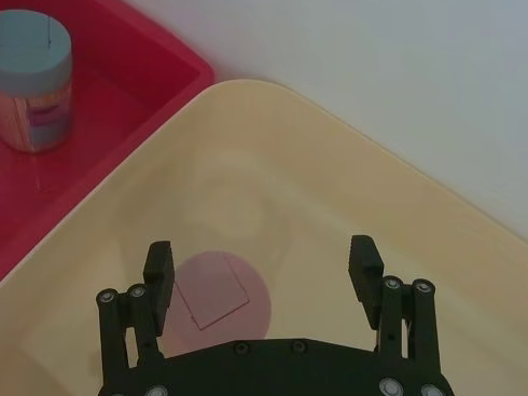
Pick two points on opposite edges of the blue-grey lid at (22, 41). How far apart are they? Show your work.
Physical span: about 4.9 cm
Endpoints: (22, 11), (22, 96)
Apparent span = 96 - 11 = 85 px
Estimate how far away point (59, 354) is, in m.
0.227
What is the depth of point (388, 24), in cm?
22.3
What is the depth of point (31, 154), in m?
0.275
